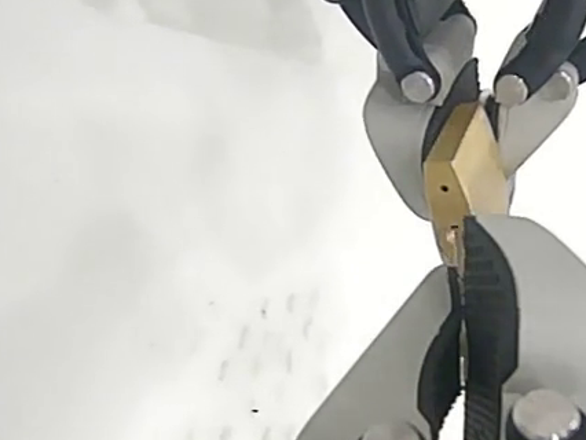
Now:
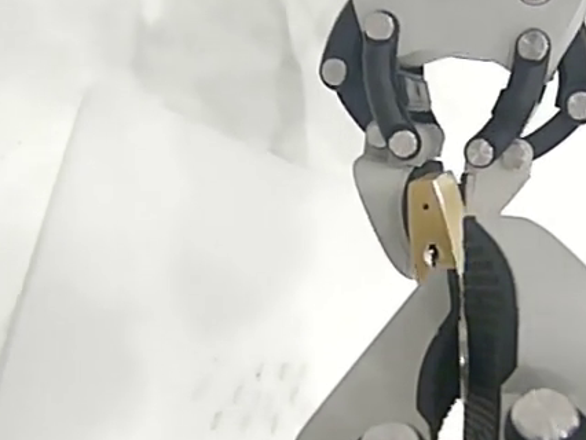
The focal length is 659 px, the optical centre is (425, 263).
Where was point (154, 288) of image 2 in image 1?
[135, 234]
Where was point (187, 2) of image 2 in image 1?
out of view
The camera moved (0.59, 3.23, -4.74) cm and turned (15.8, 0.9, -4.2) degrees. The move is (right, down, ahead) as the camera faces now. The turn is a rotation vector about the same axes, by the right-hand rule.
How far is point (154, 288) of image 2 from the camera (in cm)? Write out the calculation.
In image 1: (135, 234)
Lens distortion: small
Corrected for the turn = (135, 234) rotated by (-15.8, -0.9, 4.2) degrees = (112, 396)
Disparity in y = 396 - 288 = 108 px
Pixels from centre = 396 - 263 = 133 px
Depth = (focal length · move down - pixels from centre · move ahead) / disparity = (659 · 3.23 - 133 · (-4.74)) / 108 = (2128.57 - (-630.42)) / 108 = 2758.99 / 108 = 25.5 cm
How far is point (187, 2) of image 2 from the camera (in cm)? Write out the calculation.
In image 1: out of view, so can't triangulate
Depth ≈ 27.3 cm
